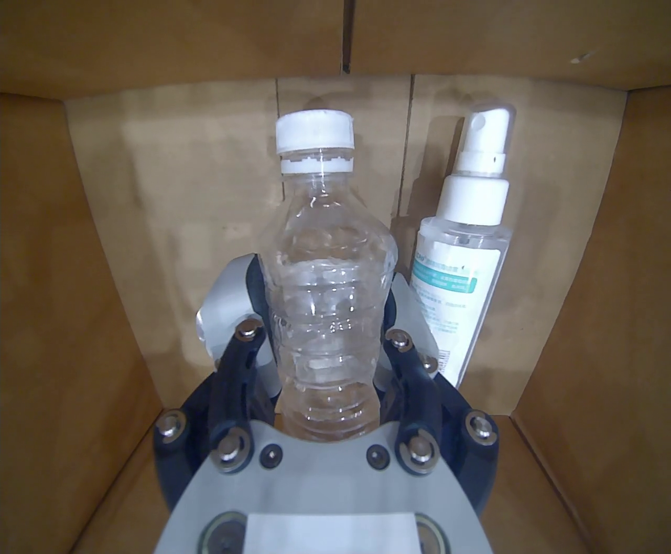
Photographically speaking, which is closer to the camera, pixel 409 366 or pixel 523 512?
pixel 409 366

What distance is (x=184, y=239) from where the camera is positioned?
152 mm

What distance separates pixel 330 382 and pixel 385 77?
0.476 ft

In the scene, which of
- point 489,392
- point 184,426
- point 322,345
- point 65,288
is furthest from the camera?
point 489,392

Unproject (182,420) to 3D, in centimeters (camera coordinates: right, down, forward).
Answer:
(-4.1, 4.1, 6.9)

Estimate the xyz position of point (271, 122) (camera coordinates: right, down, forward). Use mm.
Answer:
(-28, -79, 125)

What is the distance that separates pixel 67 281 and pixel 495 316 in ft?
0.866

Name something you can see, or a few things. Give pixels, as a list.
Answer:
- box (46, 262)
- clear spray bottle (463, 251)
- clear plastic water bottle (326, 294)

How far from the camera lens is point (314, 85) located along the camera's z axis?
0.385ft

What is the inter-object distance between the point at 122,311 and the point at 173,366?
0.184ft

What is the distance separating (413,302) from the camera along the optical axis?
0.369ft

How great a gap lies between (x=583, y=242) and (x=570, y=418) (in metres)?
0.109

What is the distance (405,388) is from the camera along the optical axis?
2.96 inches

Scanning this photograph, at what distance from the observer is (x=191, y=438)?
0.068m

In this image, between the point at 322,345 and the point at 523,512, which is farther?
the point at 523,512

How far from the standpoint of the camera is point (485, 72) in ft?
0.350

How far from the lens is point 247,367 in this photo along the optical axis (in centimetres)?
8.2

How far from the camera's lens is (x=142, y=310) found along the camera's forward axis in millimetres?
172
